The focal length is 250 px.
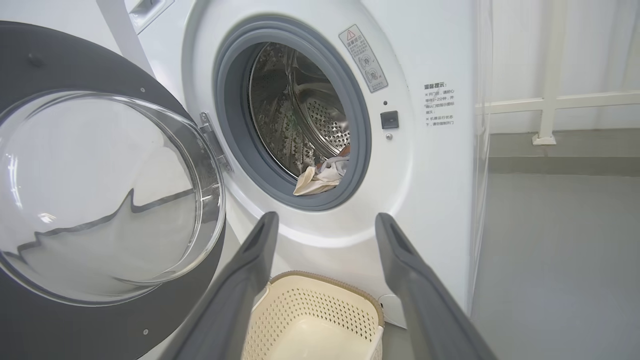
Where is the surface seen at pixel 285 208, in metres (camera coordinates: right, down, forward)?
(-0.074, 0.020, 0.557)

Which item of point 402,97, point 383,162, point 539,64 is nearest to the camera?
point 402,97

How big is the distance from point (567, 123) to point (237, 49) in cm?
130.7

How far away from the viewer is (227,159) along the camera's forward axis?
0.574 metres

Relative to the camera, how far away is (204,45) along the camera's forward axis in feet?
1.406

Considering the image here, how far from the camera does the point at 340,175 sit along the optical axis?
1.751 ft

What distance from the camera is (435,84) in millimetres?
258

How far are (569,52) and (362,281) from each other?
3.712 feet

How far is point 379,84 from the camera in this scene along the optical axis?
30.8 cm

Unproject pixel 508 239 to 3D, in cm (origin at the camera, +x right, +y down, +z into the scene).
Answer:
(54.8, 11.6, 69.1)

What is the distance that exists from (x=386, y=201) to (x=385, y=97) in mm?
157

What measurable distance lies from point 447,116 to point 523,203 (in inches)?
30.24

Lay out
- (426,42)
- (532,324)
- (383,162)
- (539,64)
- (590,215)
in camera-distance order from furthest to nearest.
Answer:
(539,64), (590,215), (532,324), (383,162), (426,42)

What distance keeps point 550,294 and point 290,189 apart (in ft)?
2.073

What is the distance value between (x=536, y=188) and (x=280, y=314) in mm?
966

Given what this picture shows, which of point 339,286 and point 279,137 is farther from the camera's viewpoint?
point 279,137

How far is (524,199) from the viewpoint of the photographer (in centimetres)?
81.4

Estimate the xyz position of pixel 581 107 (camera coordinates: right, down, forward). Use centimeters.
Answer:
(105.3, -36.7, 91.7)

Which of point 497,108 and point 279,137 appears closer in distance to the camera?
point 279,137

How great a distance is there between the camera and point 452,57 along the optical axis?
0.239 m

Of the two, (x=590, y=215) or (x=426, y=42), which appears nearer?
(x=426, y=42)

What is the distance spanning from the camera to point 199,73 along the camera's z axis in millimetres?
473

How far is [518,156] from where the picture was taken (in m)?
0.929
